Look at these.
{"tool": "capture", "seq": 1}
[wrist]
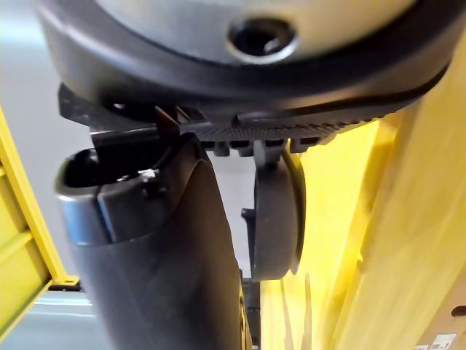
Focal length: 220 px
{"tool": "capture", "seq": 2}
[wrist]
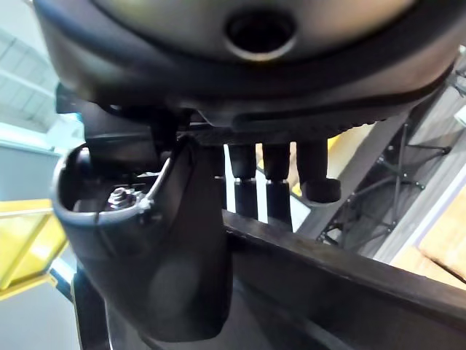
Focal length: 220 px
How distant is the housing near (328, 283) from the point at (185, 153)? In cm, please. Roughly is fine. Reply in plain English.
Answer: Straight-line distance, the point at (185, 153) to the housing near (328, 283): 6 cm.
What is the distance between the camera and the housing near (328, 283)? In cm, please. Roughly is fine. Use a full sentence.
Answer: Looking through the camera, the housing near (328, 283) is about 7 cm away.
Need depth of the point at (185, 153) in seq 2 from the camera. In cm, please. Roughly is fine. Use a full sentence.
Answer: From the lens, the point at (185, 153) in seq 2 is about 6 cm away.
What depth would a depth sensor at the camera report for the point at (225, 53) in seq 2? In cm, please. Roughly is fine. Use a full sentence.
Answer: The point at (225, 53) in seq 2 lies at roughly 5 cm from the camera.
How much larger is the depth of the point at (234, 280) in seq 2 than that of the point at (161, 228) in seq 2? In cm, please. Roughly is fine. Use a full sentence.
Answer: The distance from the camera to the point at (234, 280) in seq 2 minus the distance to the point at (161, 228) in seq 2 comes out to 3 cm.
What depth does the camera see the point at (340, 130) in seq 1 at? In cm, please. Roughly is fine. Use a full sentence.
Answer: The point at (340, 130) in seq 1 has a depth from the camera of 8 cm.
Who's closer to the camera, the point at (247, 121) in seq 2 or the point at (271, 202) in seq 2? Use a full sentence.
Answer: Comparing how far the point at (247, 121) in seq 2 and the point at (271, 202) in seq 2 are from the camera, the nearer is the point at (247, 121) in seq 2.
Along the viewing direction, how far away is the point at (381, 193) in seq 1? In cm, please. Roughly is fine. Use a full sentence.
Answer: From the look of it, the point at (381, 193) in seq 1 is 8 cm from the camera.
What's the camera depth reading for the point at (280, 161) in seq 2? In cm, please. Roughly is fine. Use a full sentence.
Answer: The point at (280, 161) in seq 2 sits 15 cm from the camera.
